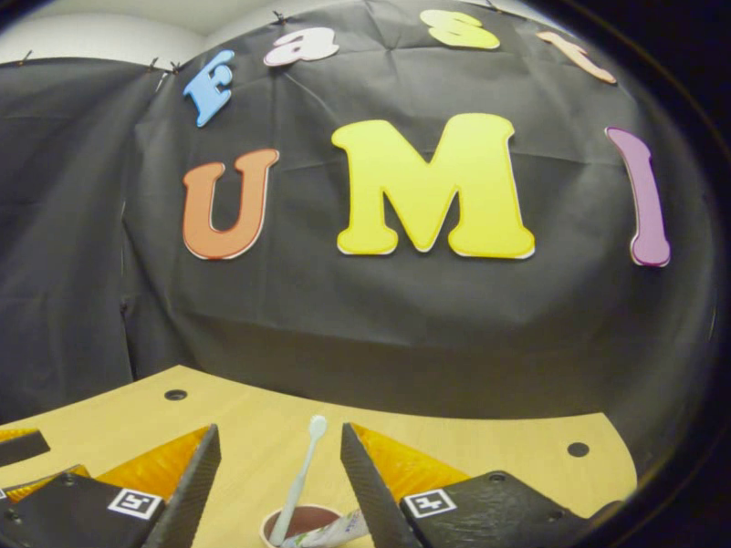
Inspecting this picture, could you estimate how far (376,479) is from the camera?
8.1cm

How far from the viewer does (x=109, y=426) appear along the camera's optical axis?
1.036 feet

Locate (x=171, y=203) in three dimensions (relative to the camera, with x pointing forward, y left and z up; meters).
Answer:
(0.668, 0.525, 0.242)

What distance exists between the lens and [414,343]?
1.617 feet

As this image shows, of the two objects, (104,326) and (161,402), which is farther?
(104,326)

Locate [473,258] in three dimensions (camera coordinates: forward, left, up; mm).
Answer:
(470, -184, 32)

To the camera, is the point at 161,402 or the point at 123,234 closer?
the point at 161,402

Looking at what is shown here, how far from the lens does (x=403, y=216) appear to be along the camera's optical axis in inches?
19.87

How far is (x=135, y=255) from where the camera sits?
0.679 metres

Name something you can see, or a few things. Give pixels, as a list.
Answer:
- toothbrush [299,479]
- desktop [531,445]
- toothpaste [328,536]

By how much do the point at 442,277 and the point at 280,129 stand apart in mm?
506

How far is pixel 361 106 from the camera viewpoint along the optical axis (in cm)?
53.4

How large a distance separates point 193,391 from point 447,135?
81.0 cm

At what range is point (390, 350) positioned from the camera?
506mm

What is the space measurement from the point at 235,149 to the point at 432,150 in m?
0.467

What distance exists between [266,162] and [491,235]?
490 millimetres

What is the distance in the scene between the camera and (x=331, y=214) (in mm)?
544

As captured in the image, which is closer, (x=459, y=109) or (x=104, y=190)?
(x=459, y=109)
